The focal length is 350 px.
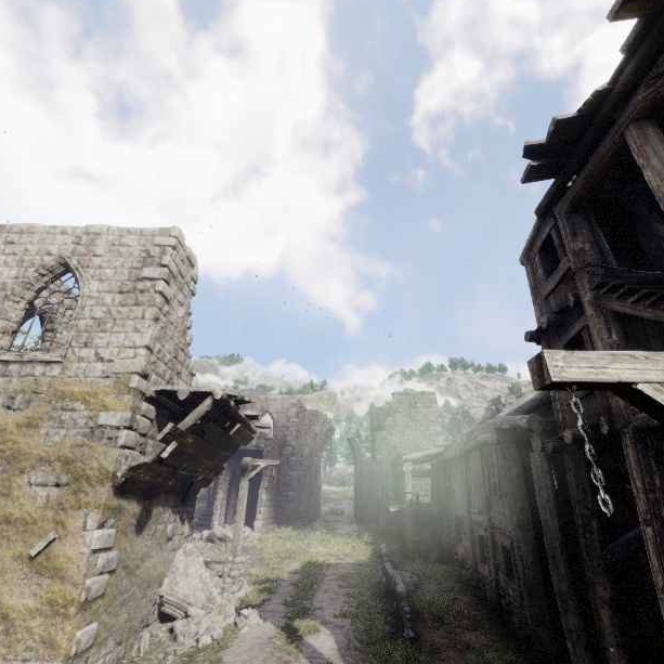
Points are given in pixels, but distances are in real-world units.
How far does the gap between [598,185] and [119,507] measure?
1263 centimetres

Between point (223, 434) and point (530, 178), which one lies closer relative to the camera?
point (530, 178)

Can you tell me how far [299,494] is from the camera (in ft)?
97.0

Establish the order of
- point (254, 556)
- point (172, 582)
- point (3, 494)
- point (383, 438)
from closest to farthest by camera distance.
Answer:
1. point (3, 494)
2. point (172, 582)
3. point (254, 556)
4. point (383, 438)

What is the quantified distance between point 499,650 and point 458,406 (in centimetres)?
7372

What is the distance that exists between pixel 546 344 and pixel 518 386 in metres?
60.9

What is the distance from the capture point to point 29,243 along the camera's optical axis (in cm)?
1050

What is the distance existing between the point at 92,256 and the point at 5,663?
365 inches

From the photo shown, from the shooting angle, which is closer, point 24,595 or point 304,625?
point 24,595

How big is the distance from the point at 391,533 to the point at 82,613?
20.9m

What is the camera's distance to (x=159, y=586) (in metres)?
10.00

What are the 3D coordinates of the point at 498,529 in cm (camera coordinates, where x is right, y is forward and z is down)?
(535, 1103, 634)

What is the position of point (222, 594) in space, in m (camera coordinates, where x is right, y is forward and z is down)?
(-3.80, 11.93, 9.11)

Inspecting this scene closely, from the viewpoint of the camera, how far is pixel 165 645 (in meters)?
9.03

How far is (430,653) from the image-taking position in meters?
8.60

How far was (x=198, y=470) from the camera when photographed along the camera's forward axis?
1113 cm

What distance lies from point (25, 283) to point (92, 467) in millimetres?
5887

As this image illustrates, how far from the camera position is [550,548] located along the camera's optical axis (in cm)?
760

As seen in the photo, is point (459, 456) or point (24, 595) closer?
point (24, 595)

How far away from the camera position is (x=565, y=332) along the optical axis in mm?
8265

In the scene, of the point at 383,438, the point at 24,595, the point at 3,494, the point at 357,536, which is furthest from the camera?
the point at 383,438

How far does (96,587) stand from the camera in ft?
23.5

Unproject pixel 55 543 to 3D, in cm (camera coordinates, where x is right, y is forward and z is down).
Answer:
(-565, 706, 433)
